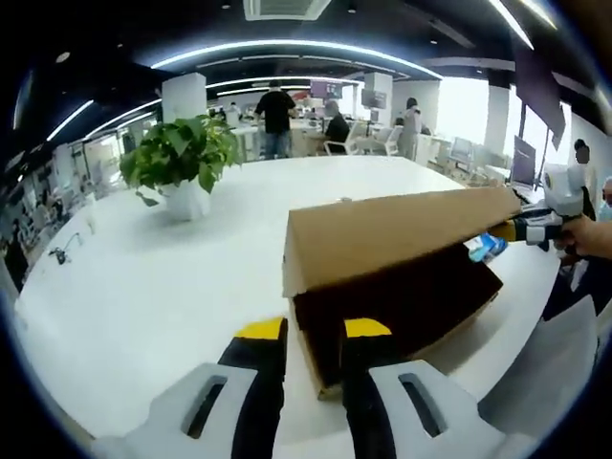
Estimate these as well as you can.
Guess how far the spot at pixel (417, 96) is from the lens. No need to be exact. 4.5 metres
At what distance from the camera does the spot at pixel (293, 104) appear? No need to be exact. 2.4 metres
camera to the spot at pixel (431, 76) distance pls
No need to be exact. 3.8 metres
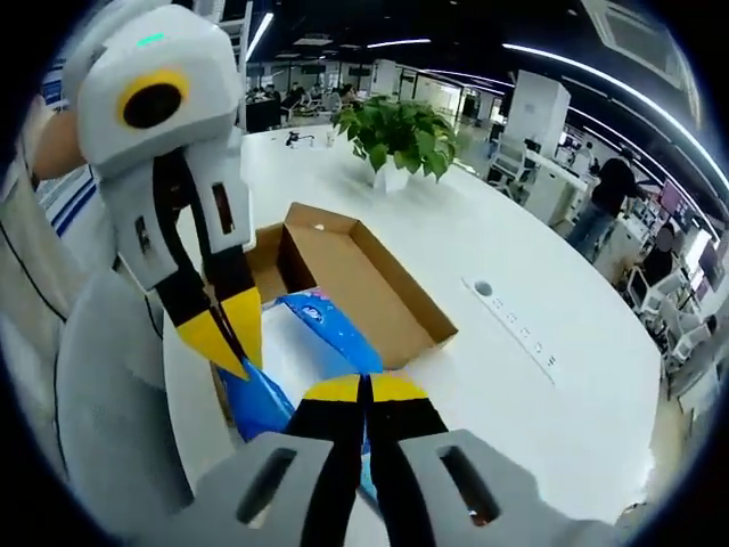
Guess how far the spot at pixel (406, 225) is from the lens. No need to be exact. 0.6 metres
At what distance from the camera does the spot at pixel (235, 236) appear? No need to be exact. 0.1 metres
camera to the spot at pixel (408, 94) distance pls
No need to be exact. 5.5 metres
